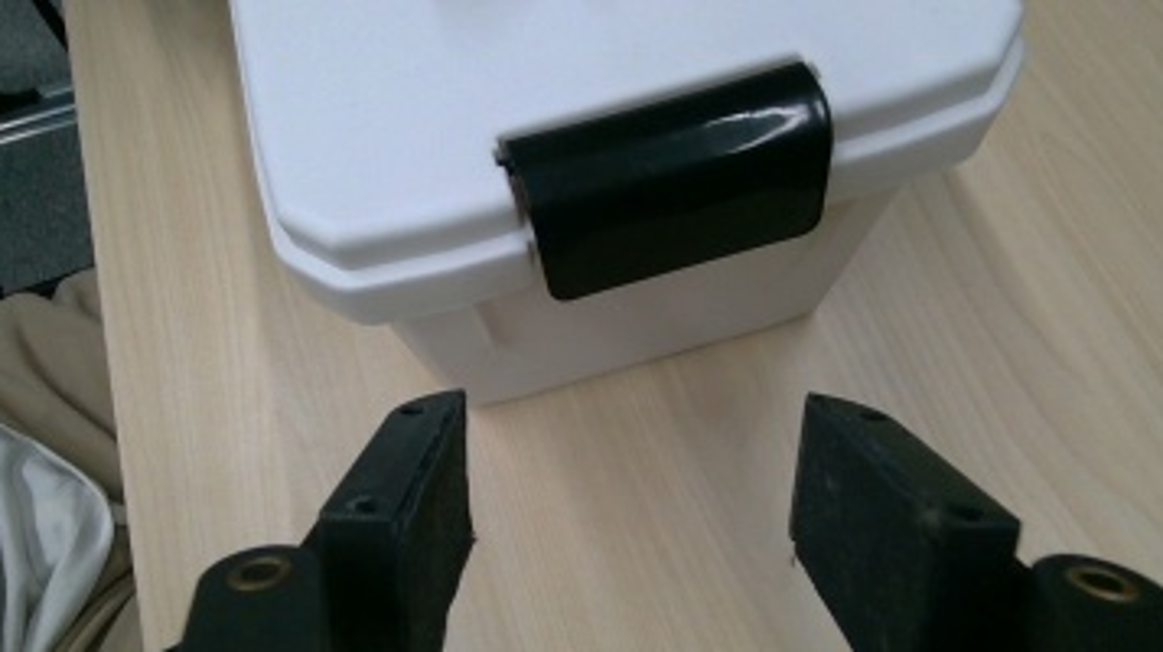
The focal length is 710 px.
the black latch at (666, 187) breadth	4cm.
the black latch at (666, 187) long side	7cm.
the black latch at (666, 187) ↔ the white lid at (392, 86) distance	7cm.
